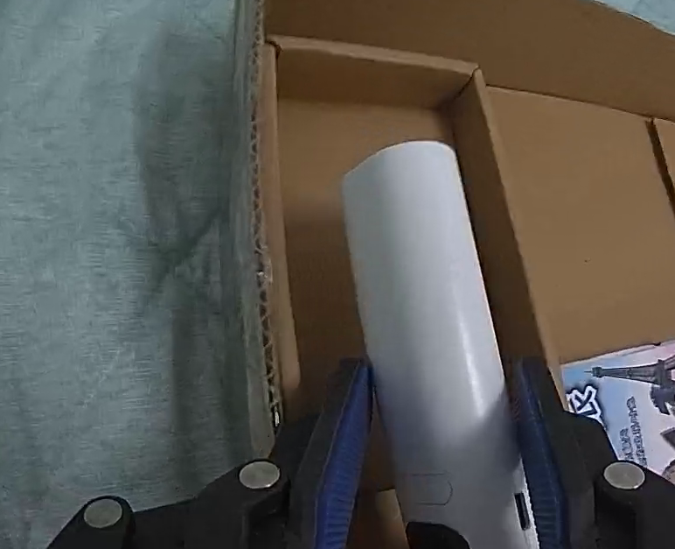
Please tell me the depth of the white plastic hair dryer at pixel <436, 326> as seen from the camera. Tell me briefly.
The white plastic hair dryer at pixel <436, 326> is at a depth of 11.5 centimeters.
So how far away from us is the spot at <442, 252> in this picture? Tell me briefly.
From the viewpoint of this photo, the spot at <442, 252> is 11.7 centimeters away.
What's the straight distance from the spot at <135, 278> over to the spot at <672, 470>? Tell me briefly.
Taking depth into account, the spot at <135, 278> and the spot at <672, 470> are 24.5 centimeters apart.
